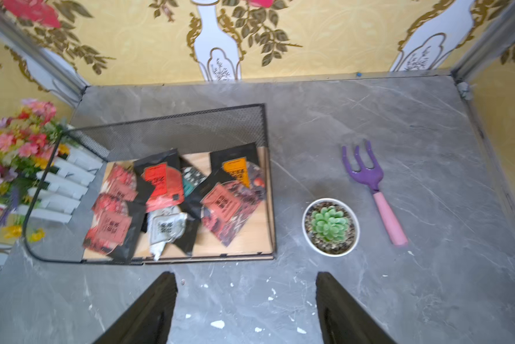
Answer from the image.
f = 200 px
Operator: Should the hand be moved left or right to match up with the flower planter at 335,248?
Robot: For the flower planter at 335,248, it's right.
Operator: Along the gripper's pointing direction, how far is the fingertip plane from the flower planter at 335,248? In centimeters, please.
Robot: The flower planter at 335,248: 18.2 cm.
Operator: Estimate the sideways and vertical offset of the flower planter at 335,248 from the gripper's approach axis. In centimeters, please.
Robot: It's 15.7 cm to the right and 17.2 cm down.
